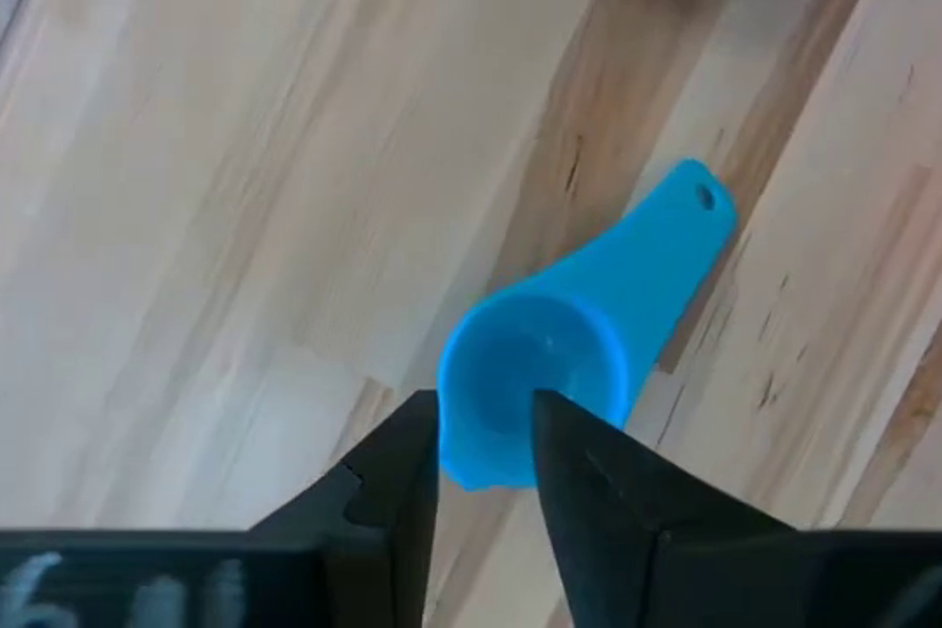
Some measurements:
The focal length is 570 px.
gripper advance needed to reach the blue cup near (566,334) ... 77mm
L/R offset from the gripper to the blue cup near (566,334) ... right by 31mm
